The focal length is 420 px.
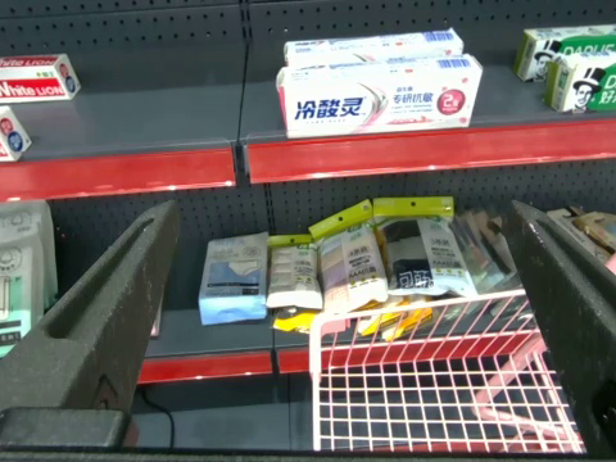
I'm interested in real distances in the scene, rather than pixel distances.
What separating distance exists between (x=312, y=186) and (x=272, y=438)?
0.610 m

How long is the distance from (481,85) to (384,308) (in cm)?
39.0

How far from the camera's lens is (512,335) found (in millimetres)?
731

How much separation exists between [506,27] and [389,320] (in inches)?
19.60

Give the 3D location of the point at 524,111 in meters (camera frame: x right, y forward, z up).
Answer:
(0.230, 0.452, 0.127)

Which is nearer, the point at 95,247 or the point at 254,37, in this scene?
the point at 254,37

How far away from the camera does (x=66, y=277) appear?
874 millimetres

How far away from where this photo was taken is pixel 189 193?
85.5cm

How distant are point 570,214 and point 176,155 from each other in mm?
812

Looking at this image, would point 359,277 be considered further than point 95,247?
No

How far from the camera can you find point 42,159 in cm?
42.2

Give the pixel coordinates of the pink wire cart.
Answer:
(436, 372)

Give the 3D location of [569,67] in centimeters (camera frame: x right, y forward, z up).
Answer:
(25.9, 42.2, 16.2)

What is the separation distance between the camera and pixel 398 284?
2.324 feet

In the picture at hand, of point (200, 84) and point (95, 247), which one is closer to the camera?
point (200, 84)

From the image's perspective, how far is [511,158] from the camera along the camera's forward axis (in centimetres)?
44.7

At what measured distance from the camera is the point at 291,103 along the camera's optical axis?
0.400 meters

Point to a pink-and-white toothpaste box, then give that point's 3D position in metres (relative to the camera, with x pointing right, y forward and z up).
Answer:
(379,95), at (0.068, 0.401, 0.127)

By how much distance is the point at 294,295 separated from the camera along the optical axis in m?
0.762
